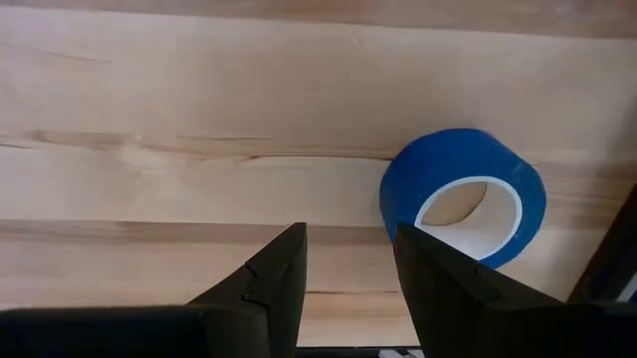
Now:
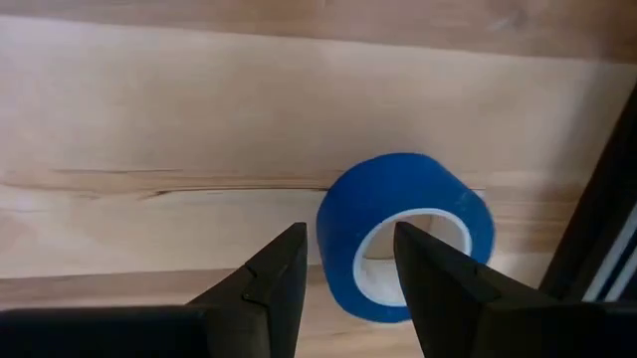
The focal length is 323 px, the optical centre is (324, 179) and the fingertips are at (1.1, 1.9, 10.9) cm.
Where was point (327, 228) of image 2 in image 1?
[390, 193]
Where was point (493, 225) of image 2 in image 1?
[545, 195]
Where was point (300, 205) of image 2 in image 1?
[367, 172]
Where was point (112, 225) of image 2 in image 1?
[215, 182]
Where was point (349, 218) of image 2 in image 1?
[413, 183]
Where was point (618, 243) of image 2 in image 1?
out of view
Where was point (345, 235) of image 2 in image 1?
[407, 199]
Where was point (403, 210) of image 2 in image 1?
[461, 177]
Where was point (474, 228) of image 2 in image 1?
[526, 196]
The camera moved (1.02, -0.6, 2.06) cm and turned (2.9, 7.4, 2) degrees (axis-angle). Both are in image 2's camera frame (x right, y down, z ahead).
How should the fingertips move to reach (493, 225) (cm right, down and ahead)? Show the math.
In image 1: (545, 195)
Lens distortion: small
With the camera's turn undone = (545, 195) rotated by (-2.9, -7.4, -2) degrees = (490, 203)
Disparity in y = 203 - 225 = -22 px
Pixels from centre = 203 - 179 = 24 px
Depth = (focal length · move down - pixels from centre · move ahead) / disparity = (323 · (-0.6) - 24 · 2.06) / (-22) = (-193.8 - 49.44) / (-22) = -243.24 / (-22) = 11.1 cm
Right of the camera = (x - centre x) · depth / focal length = (493 - 324) · 11.1 / 323 = 5.8 cm
Down from the camera = (y - centre y) · depth / focal length = (225 - 179) · 11.1 / 323 = 1.6 cm
Offset = (right, down, depth) - fingertips = (5.8, 1.6, 11.1) - (1.1, 1.9, 10.9) = (4.7, -0.3, 0.2) cm
Would the fingertips close on that exact spot? maybe
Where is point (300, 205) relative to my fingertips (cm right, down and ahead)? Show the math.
In image 1: (367, 172)
Lens distortion: small
With the camera's turn undone = (367, 172) rotated by (-2.9, -7.4, -2) degrees = (325, 188)
Disparity in x = 325 - 300 = 25 px
Pixels from centre = 325 - 324 = 1 px
Depth = (focal length · move right - pixels from centre · move ahead) / disparity = (323 · 1.02 - 1 · 2.06) / 25 = (329.46 - 2.06) / 25 = 327.4 / 25 = 13.1 cm
Right of the camera = (x - centre x) · depth / focal length = (300 - 324) · 13.1 / 323 = -1.0 cm
Down from the camera = (y - centre y) · depth / focal length = (205 - 179) · 13.1 / 323 = 1.1 cm
Offset = (right, down, depth) - fingertips = (-1.0, 1.1, 13.1) - (1.1, 1.9, 10.9) = (-2.1, -0.8, 2.2) cm
Would the fingertips close on that exact spot? no
